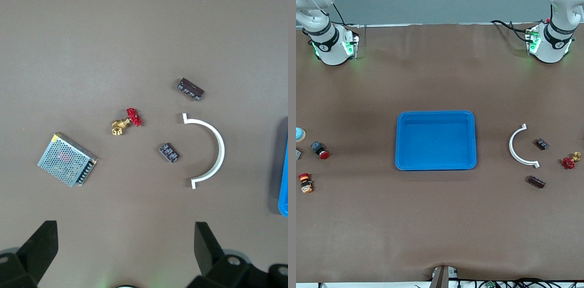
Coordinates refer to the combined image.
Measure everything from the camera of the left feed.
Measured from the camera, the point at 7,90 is 61 centimetres away.
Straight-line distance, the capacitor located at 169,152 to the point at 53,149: 30 centimetres.
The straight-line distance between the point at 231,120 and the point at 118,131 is 29 centimetres.
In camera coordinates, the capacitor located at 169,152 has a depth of 59 centimetres.
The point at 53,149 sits 61 centimetres from the camera.
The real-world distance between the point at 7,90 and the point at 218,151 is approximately 58 centimetres.
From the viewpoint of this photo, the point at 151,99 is 60 centimetres away.
